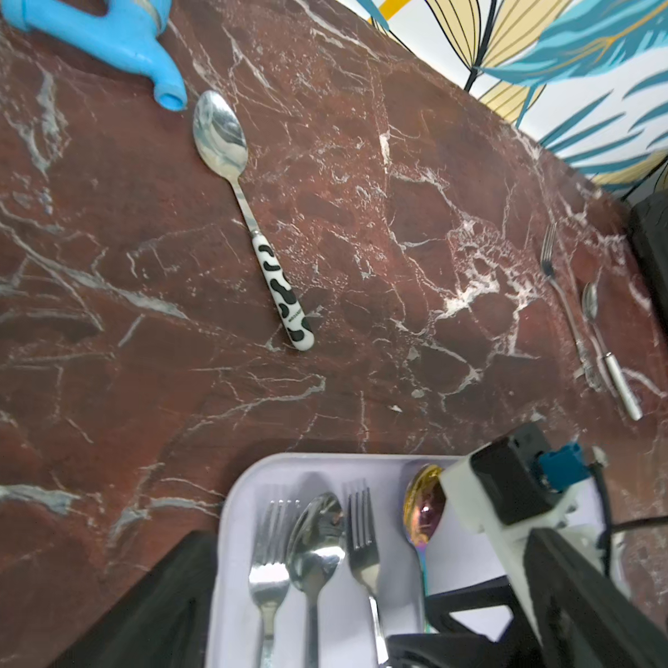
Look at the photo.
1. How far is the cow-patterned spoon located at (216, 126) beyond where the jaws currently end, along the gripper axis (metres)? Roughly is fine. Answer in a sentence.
The forward offset of the cow-patterned spoon located at (216, 126) from the gripper's fingertips along the approach axis is 0.23 m.
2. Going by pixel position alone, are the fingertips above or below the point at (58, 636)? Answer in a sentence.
In the camera image, the fingertips are above the point at (58, 636).
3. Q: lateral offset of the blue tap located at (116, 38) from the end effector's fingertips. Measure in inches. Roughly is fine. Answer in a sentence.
The lateral shift required before the jaws line up with the blue tap located at (116, 38) is 6 in to the left.
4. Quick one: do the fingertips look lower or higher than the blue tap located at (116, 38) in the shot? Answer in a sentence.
The fingertips are lower in the shot.
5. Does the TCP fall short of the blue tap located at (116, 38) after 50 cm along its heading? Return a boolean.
false
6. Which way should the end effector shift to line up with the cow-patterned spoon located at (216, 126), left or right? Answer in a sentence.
The cow-patterned spoon located at (216, 126) lies to the gripper's left.
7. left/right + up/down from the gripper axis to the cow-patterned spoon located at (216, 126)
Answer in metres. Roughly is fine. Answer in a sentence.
The alignment correction needed for the cow-patterned spoon located at (216, 126) in the end effector's frame is 0.10 m to the left and 0.09 m up.
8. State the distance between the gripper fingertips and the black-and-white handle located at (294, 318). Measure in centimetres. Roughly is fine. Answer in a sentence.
The distance from the fingertips to the black-and-white handle located at (294, 318) is 18 cm.
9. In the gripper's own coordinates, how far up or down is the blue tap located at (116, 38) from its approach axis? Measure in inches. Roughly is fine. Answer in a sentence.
The gripper's vertical error to the blue tap located at (116, 38), expressed in its own frame, is 5 in up.
